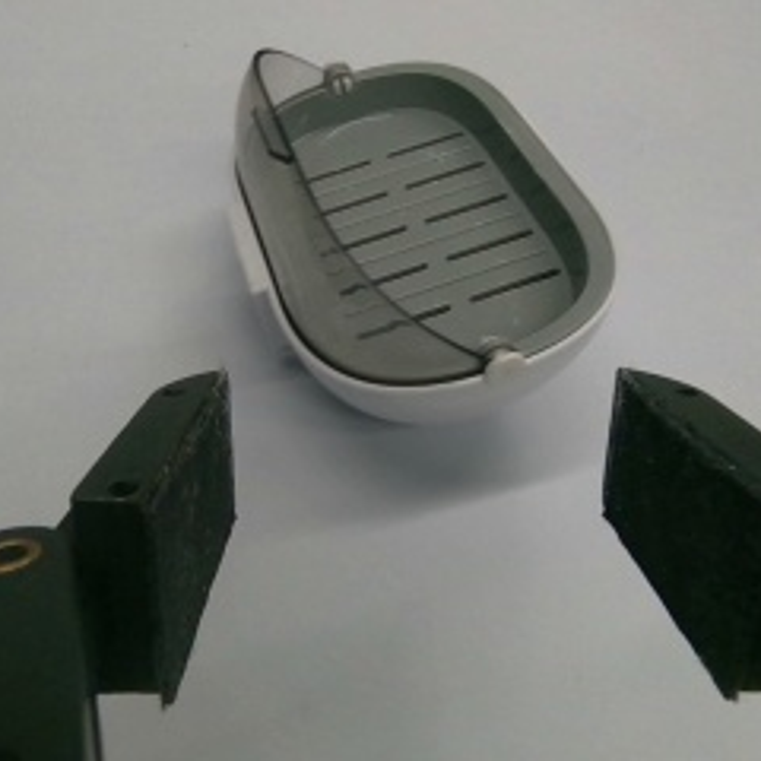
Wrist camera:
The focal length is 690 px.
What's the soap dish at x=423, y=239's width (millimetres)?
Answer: 101
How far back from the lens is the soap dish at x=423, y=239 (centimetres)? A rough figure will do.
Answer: 20
